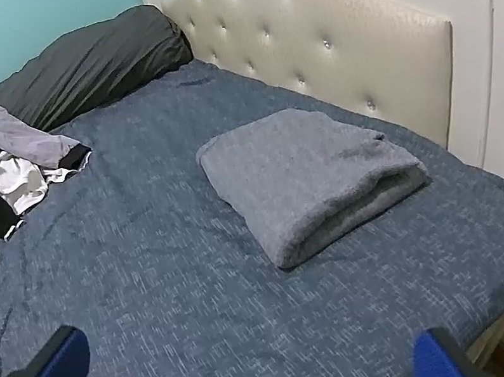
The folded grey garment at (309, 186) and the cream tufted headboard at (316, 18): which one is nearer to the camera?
folded grey garment
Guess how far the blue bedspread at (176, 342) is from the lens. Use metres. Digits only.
0.402
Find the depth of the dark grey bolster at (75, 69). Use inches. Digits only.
39.7
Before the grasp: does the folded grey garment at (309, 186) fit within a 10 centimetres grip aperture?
Nope
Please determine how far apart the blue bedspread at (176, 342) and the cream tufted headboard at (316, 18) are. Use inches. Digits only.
22.7
